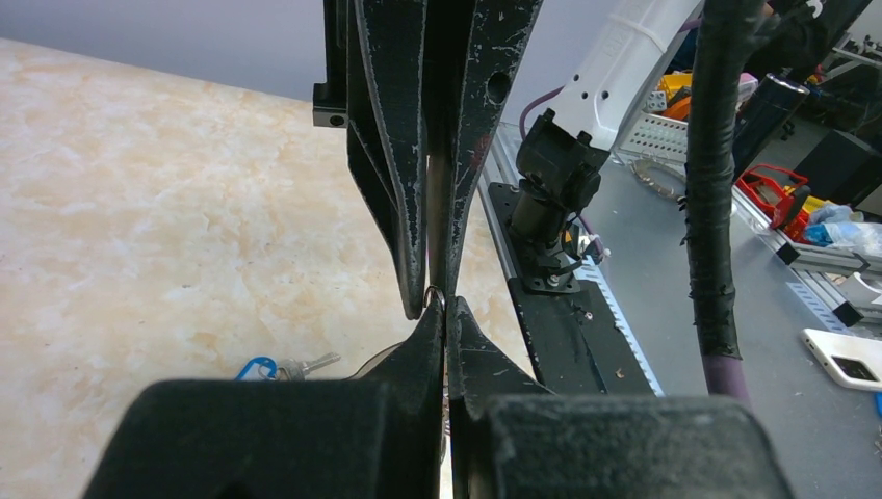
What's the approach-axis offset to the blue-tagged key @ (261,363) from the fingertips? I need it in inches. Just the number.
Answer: 2.8
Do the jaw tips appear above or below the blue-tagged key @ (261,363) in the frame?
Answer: above
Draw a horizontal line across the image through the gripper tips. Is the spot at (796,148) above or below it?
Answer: above
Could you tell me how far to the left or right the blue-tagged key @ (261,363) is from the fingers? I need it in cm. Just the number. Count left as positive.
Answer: 14.1
